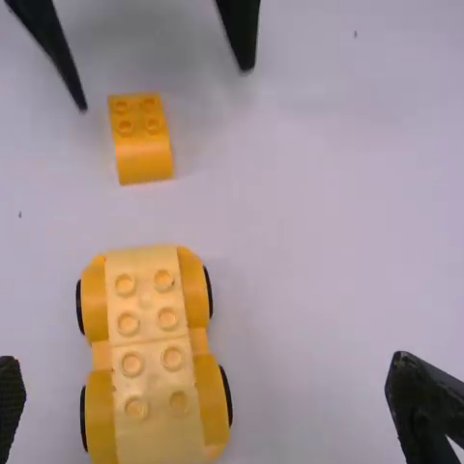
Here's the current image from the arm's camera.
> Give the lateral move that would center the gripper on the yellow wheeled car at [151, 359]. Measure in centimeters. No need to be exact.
2 cm left.
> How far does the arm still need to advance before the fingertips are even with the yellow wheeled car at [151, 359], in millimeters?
41 mm ahead.
